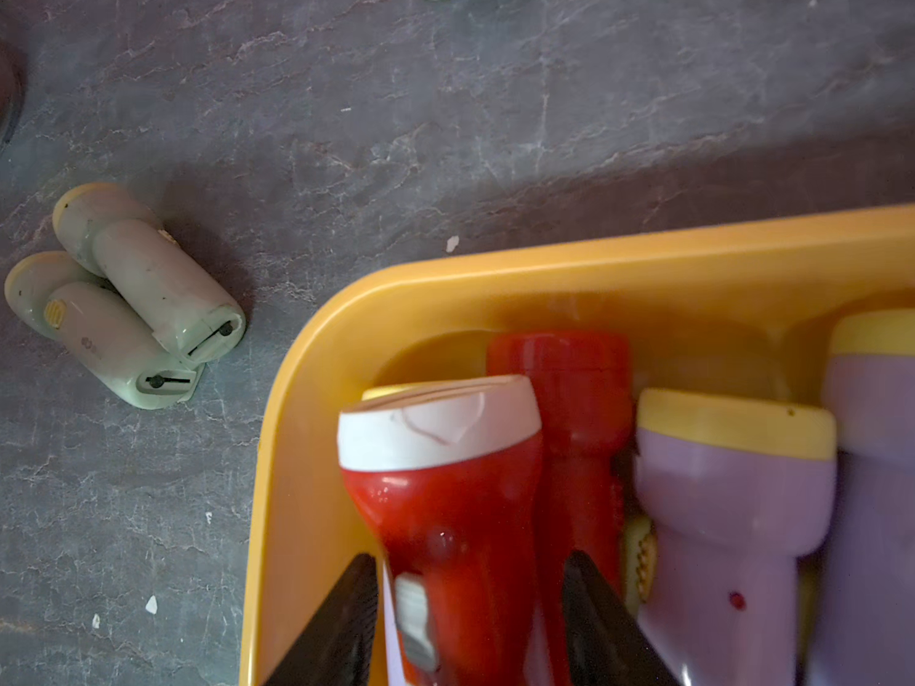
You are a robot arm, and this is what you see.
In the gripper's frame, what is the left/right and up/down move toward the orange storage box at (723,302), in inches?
right by 2.6 / up by 1.9
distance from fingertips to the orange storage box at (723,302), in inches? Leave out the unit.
3.6
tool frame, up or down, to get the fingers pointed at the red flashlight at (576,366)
up
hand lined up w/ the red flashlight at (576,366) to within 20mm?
No.
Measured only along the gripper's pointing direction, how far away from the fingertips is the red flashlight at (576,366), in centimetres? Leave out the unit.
3.9
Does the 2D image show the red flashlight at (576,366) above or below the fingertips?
Above.
